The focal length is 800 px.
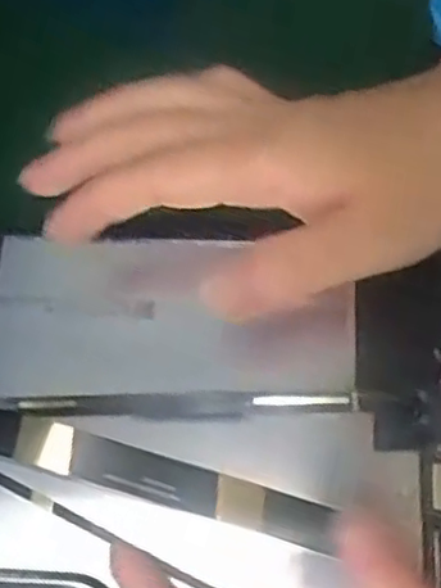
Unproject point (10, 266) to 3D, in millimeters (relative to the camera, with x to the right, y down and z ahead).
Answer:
(-78, -11, 295)

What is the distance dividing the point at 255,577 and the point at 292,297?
0.288 ft

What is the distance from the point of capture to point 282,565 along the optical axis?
0.846ft

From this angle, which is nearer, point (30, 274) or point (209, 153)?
point (209, 153)

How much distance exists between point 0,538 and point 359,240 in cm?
15.0

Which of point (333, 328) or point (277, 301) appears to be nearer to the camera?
point (277, 301)

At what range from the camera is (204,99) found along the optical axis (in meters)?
0.272

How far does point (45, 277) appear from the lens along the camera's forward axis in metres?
0.292

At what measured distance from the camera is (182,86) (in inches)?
10.75

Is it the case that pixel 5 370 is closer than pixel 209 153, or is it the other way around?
pixel 209 153

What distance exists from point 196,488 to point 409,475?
0.067 meters

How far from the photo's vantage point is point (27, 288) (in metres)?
0.292

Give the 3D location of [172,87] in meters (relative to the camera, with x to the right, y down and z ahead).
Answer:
(-0.017, -0.072, 0.272)

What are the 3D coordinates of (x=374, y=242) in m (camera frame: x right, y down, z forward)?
(0.047, -0.016, 0.244)

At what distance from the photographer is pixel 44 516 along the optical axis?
0.875 ft

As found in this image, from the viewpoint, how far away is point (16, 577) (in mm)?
263

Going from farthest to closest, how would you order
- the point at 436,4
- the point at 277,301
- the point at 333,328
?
the point at 436,4 > the point at 333,328 > the point at 277,301

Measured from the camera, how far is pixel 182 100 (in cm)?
27.1

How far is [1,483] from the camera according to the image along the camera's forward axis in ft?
0.883

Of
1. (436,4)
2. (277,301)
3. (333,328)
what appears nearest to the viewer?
(277,301)

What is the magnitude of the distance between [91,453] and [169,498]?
0.091 ft

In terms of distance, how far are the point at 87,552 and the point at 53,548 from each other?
0.45 inches

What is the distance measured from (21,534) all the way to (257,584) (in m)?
0.077
